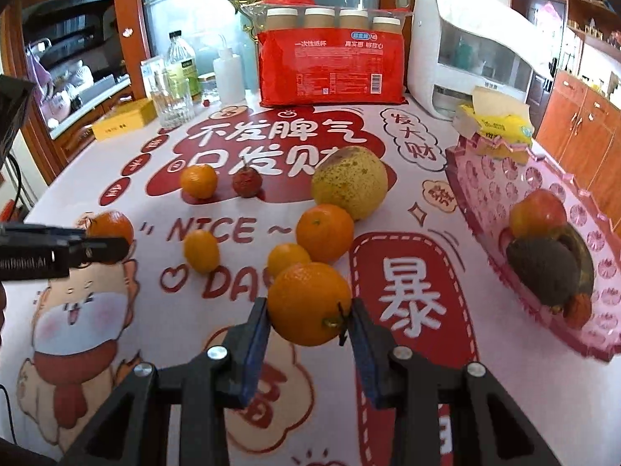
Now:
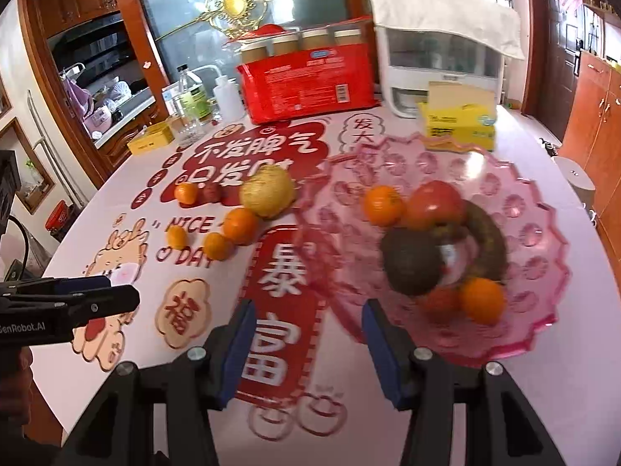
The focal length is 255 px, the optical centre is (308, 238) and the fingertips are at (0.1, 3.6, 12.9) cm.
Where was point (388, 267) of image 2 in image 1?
[528, 275]
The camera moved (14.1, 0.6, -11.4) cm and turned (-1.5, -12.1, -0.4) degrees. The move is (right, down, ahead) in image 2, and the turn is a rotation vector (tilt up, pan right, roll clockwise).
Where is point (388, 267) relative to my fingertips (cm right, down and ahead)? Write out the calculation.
Match in image 1: (528, 275)
Lens distortion: too large to triangulate
Depth ~ 21.3 cm
Right of the camera ~ 6.9 cm
Down from the camera ~ 2.6 cm
Offset = (right, down, depth) - fingertips = (6.9, 2.6, 21.3) - (0.1, 3.6, 12.9) = (6.8, -1.0, 8.4) cm
Would closing now pinch that exact spot? no
